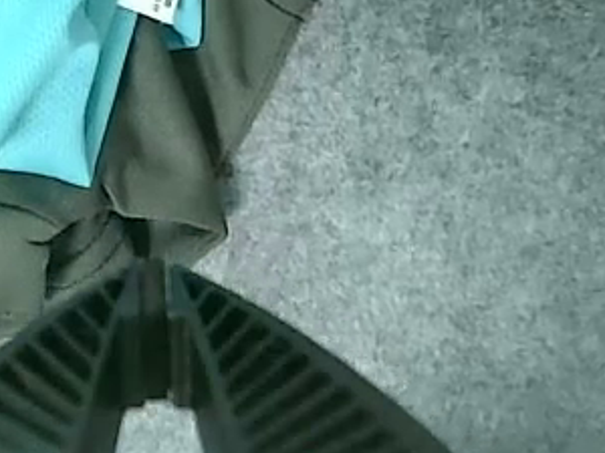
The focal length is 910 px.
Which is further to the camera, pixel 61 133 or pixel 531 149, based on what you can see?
pixel 531 149

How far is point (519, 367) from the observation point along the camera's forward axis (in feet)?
0.780

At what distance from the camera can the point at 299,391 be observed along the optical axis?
0.103 m

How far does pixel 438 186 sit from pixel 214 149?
0.056 metres

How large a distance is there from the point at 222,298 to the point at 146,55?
0.091 m

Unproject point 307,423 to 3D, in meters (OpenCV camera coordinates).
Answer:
(0.000, 0.020, 0.098)

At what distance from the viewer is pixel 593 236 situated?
231mm

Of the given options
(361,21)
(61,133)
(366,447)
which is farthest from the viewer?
(361,21)

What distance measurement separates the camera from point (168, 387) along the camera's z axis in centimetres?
12.5

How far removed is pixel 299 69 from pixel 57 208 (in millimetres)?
68

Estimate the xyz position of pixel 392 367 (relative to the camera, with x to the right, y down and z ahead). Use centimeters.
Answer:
(2.2, 3.5, 23.7)

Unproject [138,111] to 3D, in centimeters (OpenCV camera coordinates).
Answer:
(-3.7, -2.6, 20.0)

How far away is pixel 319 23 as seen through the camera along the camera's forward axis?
0.215 m

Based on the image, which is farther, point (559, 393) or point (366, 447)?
point (559, 393)

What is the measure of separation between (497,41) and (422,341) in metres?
0.076

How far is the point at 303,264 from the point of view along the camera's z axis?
0.229 meters

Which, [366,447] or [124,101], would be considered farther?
[124,101]

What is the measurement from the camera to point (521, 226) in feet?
0.753

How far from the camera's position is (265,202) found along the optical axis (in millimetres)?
225

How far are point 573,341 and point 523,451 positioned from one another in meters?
0.031

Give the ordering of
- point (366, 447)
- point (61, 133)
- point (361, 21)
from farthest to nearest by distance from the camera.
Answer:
point (361, 21), point (61, 133), point (366, 447)

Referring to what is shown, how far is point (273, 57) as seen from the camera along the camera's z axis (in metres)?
0.210

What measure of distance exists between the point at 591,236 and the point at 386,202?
5.0 cm
